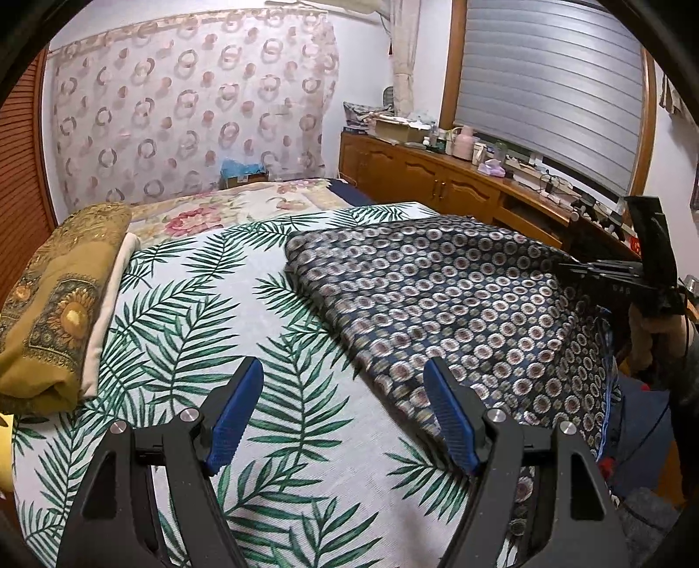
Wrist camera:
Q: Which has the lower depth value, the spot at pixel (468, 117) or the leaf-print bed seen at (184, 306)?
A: I'd say the leaf-print bed seen at (184, 306).
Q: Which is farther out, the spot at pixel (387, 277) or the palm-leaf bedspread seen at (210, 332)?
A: The spot at pixel (387, 277) is deeper.
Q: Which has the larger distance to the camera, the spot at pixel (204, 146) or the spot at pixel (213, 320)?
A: The spot at pixel (204, 146) is deeper.
